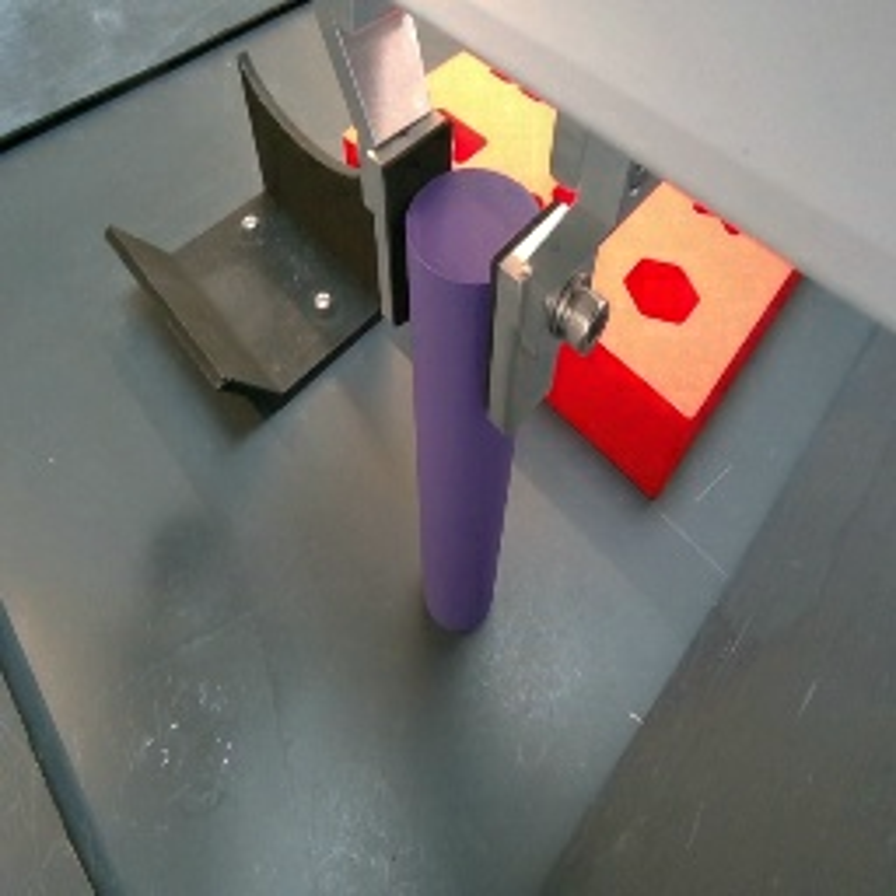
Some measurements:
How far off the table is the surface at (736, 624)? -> About 2.0 cm.
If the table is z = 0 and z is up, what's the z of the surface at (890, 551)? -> About 4.8 cm.
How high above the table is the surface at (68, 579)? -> About 0.0 cm.
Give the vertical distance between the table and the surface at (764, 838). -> About 5.0 cm.
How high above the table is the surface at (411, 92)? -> About 15.7 cm.
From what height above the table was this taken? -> About 22.9 cm.
